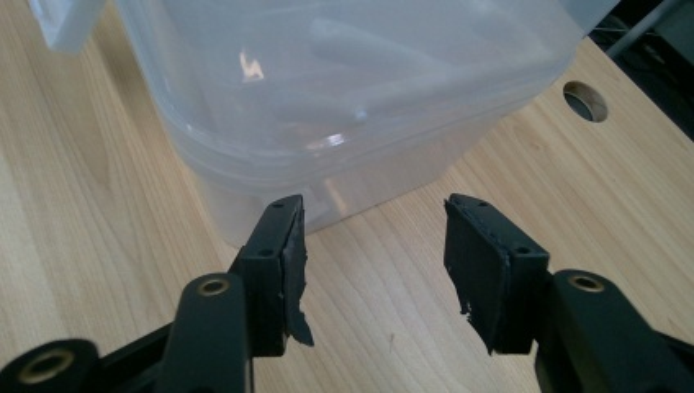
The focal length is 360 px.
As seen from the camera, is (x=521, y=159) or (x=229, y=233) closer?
(x=229, y=233)

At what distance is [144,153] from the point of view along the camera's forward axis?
21.4cm

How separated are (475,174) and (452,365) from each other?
135 mm

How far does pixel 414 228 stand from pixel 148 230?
0.525 ft

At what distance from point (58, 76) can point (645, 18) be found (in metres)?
1.705

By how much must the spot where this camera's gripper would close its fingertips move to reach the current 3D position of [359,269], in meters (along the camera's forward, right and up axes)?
(0.103, -0.001, -0.038)

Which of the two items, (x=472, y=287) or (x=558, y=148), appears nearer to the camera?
(x=472, y=287)

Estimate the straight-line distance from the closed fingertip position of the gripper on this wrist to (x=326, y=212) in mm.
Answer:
93

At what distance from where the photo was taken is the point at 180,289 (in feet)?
0.615

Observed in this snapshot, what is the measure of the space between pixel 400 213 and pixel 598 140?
0.217 metres

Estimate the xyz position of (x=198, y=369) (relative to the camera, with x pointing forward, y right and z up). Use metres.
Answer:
(0.049, -0.020, -0.024)

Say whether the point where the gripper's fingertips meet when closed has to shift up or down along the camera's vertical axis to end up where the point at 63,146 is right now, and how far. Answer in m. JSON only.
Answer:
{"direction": "up", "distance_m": 0.035}

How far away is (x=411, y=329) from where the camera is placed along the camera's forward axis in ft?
0.681

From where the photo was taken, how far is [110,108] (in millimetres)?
221

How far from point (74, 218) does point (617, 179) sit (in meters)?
0.396

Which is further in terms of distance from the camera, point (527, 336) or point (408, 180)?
point (408, 180)

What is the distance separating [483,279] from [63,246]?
205mm

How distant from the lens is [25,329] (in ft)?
0.541

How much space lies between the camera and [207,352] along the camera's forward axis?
0.170ft

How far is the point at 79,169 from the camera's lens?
201 mm

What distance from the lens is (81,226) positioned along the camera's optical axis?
0.189 metres

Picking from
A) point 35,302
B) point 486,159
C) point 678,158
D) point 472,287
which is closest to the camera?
point 472,287

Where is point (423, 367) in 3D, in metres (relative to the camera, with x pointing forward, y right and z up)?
(0.200, 0.043, -0.097)

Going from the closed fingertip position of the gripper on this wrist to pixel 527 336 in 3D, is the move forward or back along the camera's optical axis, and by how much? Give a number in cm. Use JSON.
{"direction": "back", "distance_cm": 3.7}

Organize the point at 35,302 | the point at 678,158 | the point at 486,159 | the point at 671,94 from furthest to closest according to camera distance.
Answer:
the point at 671,94, the point at 678,158, the point at 486,159, the point at 35,302

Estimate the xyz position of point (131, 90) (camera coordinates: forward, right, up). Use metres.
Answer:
(0.230, -0.140, 0.069)

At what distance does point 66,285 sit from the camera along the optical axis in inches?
6.92
